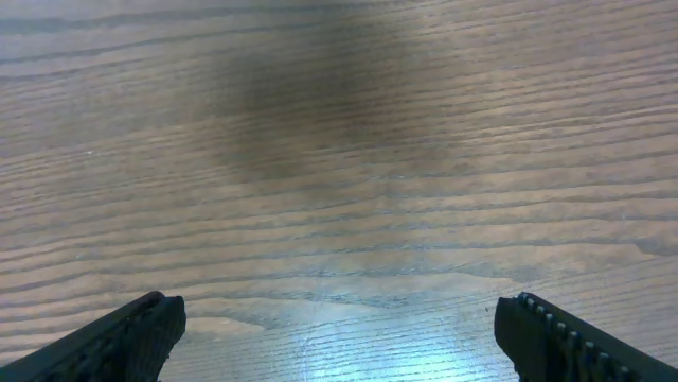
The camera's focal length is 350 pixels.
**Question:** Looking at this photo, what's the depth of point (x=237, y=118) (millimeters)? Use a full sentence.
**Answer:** The distance from the camera to point (x=237, y=118) is 229 millimeters.

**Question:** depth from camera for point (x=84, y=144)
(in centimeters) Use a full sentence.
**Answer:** Point (x=84, y=144) has a depth from the camera of 23.2 centimeters.

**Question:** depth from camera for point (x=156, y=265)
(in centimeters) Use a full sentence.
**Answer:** The camera is separated from point (x=156, y=265) by 22.6 centimeters.

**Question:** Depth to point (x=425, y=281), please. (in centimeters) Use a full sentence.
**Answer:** From where the picture was taken, point (x=425, y=281) is about 21.8 centimeters away.

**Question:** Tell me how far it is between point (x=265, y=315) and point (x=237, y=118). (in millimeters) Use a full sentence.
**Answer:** The actual distance between point (x=265, y=315) and point (x=237, y=118) is close to 130 millimeters.

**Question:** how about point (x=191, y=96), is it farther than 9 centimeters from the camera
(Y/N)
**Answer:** Y

